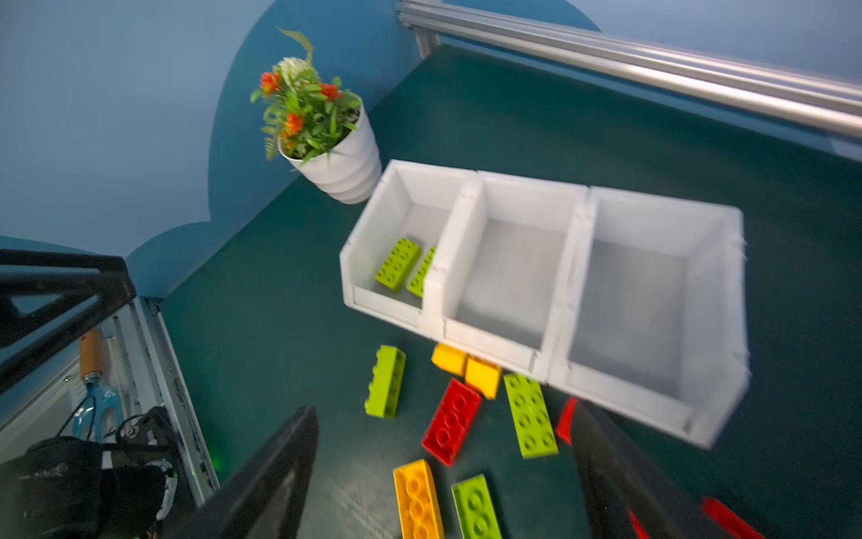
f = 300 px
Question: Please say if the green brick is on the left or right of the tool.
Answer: right

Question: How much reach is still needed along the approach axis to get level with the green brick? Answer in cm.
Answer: 12.6

